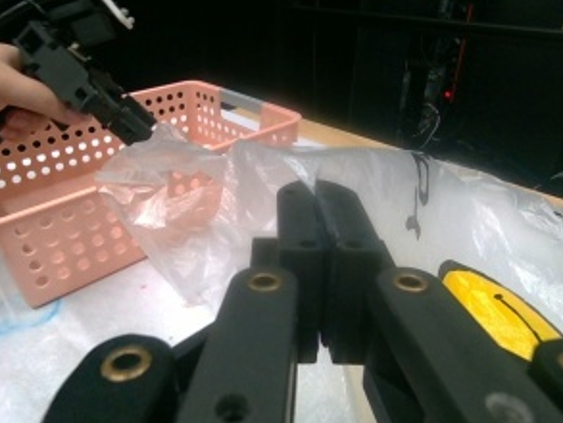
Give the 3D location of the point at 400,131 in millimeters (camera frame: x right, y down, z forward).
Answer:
(521, -350, 1826)

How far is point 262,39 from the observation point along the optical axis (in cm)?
145.2

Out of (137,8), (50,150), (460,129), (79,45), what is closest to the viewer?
(79,45)

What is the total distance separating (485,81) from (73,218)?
191.5 cm

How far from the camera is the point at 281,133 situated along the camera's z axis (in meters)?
0.405

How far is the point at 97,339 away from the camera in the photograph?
28.5 cm

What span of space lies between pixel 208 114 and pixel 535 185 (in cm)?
158.5

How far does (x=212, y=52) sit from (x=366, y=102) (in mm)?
604

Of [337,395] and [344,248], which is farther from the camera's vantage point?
[337,395]

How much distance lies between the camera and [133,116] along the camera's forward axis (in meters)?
0.351

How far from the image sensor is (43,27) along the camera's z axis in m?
0.315

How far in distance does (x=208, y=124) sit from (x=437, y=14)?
1677mm

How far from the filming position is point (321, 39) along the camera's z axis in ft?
4.742

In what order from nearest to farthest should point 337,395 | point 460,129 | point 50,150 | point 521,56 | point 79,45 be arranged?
point 337,395, point 79,45, point 50,150, point 521,56, point 460,129

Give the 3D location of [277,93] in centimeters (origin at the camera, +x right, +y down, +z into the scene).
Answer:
(-1.5, -43.1, 151.5)

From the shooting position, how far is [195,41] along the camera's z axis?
146.4 cm

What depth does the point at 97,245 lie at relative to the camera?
0.320m

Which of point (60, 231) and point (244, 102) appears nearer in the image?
point (60, 231)

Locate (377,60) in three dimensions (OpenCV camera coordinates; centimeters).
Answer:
(33.8, -53.3, 146.3)

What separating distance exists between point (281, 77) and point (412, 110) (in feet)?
2.369

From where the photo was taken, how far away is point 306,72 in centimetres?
154.4

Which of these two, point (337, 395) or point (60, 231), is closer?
point (337, 395)

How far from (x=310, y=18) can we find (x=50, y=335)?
1.287 m
